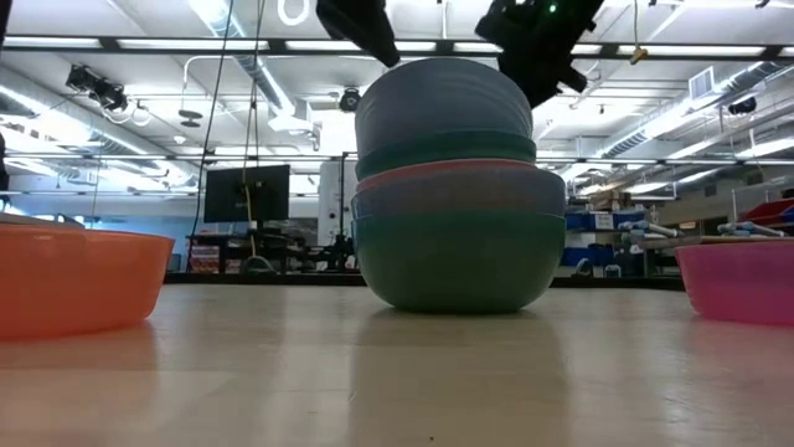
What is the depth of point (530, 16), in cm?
46.7
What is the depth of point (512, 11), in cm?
47.7
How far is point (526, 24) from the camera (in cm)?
46.9
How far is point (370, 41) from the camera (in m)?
0.321
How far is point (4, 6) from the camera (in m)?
0.389
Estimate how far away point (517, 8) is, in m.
0.475
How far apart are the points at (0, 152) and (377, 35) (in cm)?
39.3
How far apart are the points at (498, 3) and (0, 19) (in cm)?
51.3
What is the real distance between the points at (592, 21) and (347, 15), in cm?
32.3
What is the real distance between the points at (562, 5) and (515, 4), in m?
0.063
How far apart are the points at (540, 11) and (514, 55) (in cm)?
8.9
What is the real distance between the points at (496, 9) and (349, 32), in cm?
24.4
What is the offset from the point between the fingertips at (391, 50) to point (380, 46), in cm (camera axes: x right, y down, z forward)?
-0.9, -1.1, 2.0
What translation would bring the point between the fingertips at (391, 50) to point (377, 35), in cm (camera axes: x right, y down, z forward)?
-0.9, 0.0, -2.4
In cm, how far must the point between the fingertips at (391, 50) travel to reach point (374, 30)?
2.7
